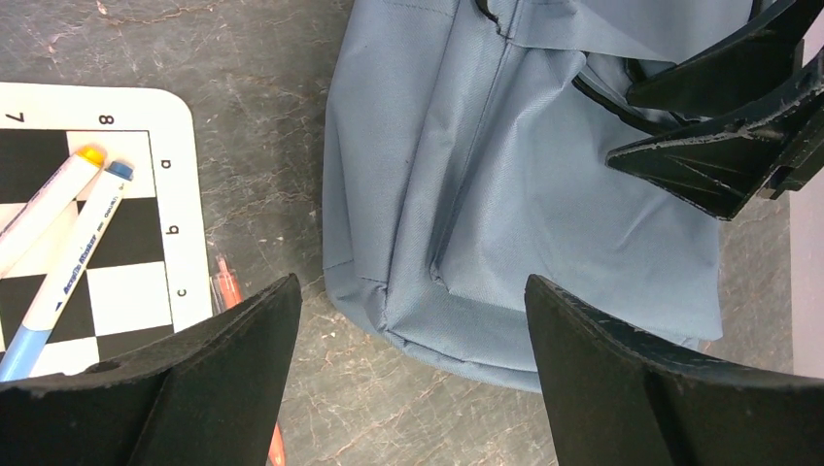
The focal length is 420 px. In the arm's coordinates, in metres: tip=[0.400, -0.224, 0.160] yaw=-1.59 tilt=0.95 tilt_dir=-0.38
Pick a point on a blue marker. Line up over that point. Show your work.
Blue marker: at (107, 193)
Where the gripper would land: (342, 267)
Gap right in the picture ≈ -0.114 m
Gap up in the picture ≈ 0.041 m
Picture right, in the arm's axes = (cos(yaw), sin(yaw)) = (cos(-1.59), sin(-1.59)) = (-0.019, -1.000)
Picture up, in the arm's axes = (-sin(yaw), cos(yaw)) = (1.000, -0.019)
Move = gap right × picture right + gap up × picture up = -0.114 × (-0.019, -1.000) + 0.041 × (1.000, -0.019) = (0.043, 0.113) m
Target = tip + move = (0.400, -0.224) + (0.043, 0.113) = (0.443, -0.111) m
Length of the move = √(0.043² + 0.113²) = 0.121 m
Lined up already (within 0.02 m)? 0.121 ≥ 0.02, so no
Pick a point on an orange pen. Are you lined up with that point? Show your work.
Orange pen: at (224, 281)
Where the gripper would land: (342, 267)
Gap right in the picture ≈ -0.057 m
Gap up in the picture ≈ -0.010 m
Picture right, in the arm's axes = (cos(yaw), sin(yaw)) = (cos(-1.59), sin(-1.59)) = (-0.019, -1.000)
Picture up, in the arm's axes = (-sin(yaw), cos(yaw)) = (1.000, -0.019)
Move = gap right × picture right + gap up × picture up = -0.057 × (-0.019, -1.000) + (-0.010) × (1.000, -0.019) = (-0.009, 0.057) m
Target = tip + move = (0.400, -0.224) + (-0.009, 0.057) = (0.391, -0.167) m
Length of the move = √((-0.009)² + 0.057²) = 0.058 m
Lined up (within 0.02 m)? 0.058 ≥ 0.02, so no
